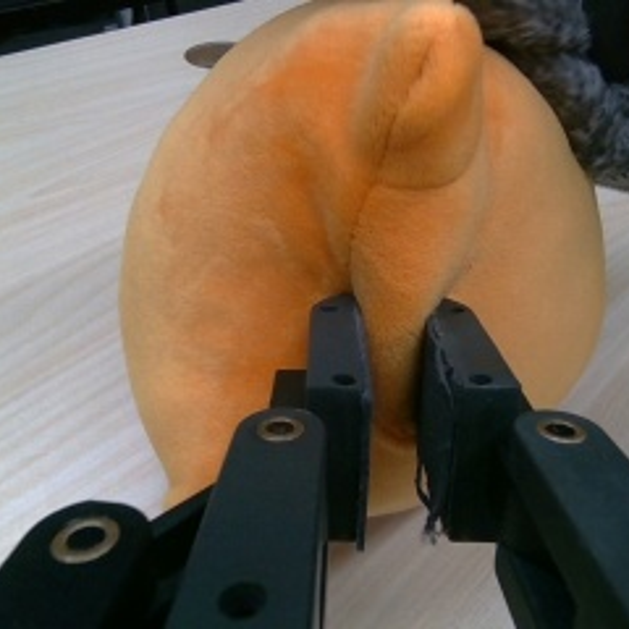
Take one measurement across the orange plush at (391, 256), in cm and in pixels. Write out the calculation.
Physical size ≈ 11.2 cm
Edges: (125, 264), (602, 251)
Size in pixels = √((602 − 125)² + (264 − 251)²) = 477 px
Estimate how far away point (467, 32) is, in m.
0.088
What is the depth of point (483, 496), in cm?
7.9
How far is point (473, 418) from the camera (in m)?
0.076
